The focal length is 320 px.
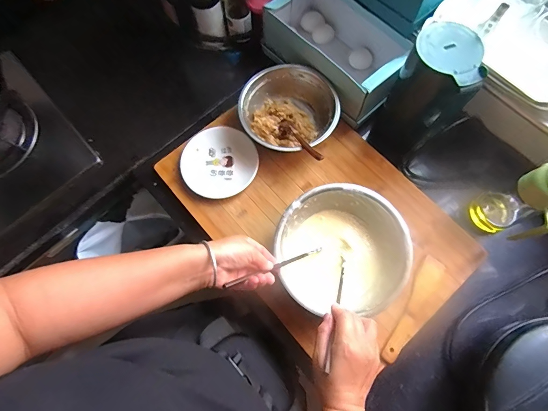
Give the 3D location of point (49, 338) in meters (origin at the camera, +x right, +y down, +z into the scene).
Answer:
(-0.228, 0.135, 0.322)

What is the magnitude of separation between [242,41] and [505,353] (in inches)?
29.25

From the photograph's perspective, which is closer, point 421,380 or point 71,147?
point 421,380

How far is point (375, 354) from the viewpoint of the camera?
403mm

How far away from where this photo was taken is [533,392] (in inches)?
16.72

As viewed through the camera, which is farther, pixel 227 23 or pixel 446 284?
pixel 227 23

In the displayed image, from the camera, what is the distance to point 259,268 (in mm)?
457

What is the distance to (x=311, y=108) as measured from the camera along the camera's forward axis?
0.658m

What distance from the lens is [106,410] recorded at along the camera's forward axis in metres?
0.218

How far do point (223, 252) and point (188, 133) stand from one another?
1.217 ft

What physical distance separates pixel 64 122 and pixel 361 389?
0.762 meters

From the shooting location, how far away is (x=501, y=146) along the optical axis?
1.941 ft

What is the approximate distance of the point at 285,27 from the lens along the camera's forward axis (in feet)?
2.108

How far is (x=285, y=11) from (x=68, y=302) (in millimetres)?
661

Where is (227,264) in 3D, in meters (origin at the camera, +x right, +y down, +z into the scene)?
(-0.059, 0.076, 0.408)

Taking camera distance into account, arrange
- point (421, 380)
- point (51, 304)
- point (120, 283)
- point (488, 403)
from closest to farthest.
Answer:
1. point (51, 304)
2. point (120, 283)
3. point (488, 403)
4. point (421, 380)

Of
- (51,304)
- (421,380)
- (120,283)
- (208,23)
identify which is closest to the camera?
(51,304)

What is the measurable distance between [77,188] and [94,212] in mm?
74

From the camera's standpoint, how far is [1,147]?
64.5 centimetres

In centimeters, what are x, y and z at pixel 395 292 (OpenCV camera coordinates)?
(19.1, 13.7, 50.1)

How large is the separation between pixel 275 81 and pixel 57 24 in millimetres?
558

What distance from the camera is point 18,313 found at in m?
0.306

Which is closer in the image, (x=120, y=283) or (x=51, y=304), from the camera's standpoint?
(x=51, y=304)
